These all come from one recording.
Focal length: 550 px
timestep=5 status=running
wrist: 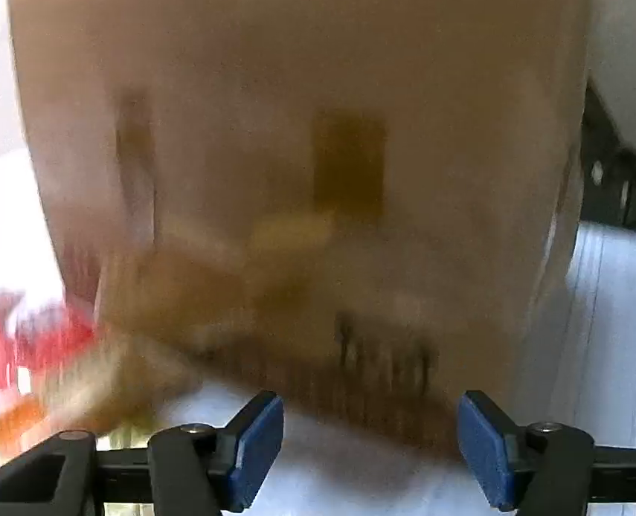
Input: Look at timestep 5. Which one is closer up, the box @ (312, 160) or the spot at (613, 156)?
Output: the box @ (312, 160)
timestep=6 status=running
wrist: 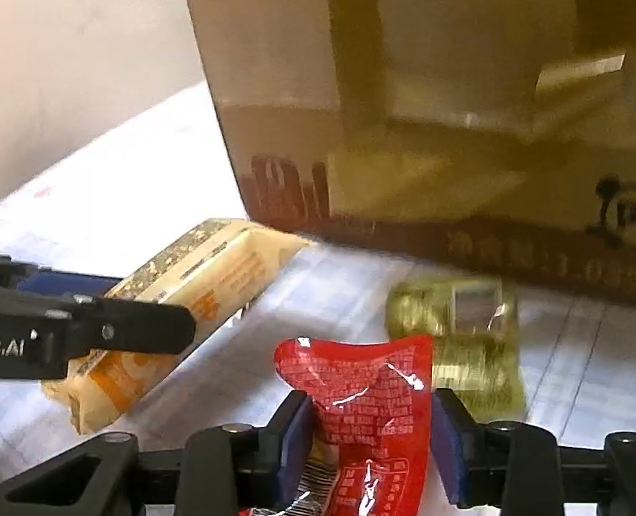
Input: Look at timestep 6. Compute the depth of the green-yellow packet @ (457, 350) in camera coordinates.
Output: roughly 0.221 metres
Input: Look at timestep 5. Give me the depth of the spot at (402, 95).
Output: roughly 0.171 metres
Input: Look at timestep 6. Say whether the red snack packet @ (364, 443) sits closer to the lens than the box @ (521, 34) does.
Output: yes
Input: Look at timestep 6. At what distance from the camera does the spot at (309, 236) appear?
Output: roughly 0.335 metres
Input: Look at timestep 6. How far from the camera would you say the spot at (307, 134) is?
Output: roughly 0.287 metres
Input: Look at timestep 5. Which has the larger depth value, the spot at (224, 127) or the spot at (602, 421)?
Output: the spot at (602, 421)
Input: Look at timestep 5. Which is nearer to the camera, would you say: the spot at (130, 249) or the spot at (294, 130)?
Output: the spot at (294, 130)
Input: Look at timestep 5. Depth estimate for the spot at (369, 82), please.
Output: roughly 0.175 metres
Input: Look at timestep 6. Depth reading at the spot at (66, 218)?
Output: roughly 0.439 metres
